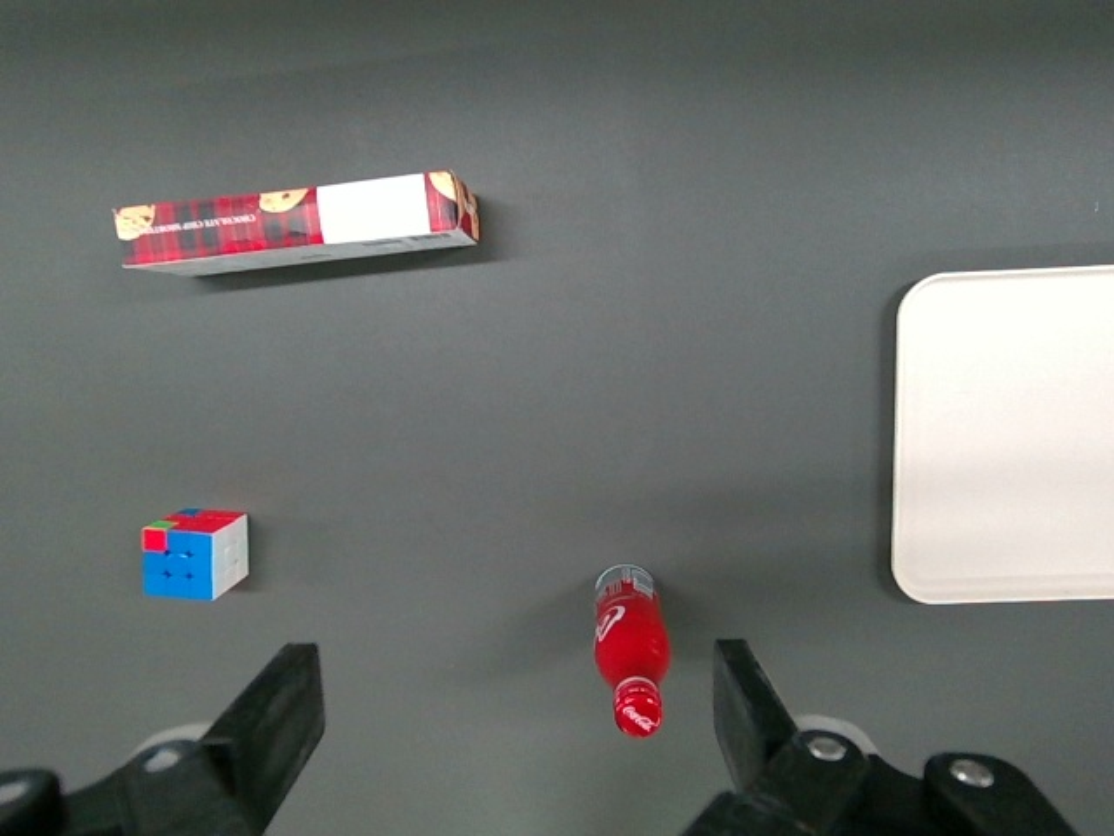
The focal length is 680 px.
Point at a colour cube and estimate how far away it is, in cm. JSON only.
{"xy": [194, 556], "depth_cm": 51.5}
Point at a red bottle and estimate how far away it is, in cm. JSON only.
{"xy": [630, 648], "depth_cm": 43.7}
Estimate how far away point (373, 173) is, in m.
0.52
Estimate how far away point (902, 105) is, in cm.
50.6
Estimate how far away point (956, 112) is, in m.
0.51
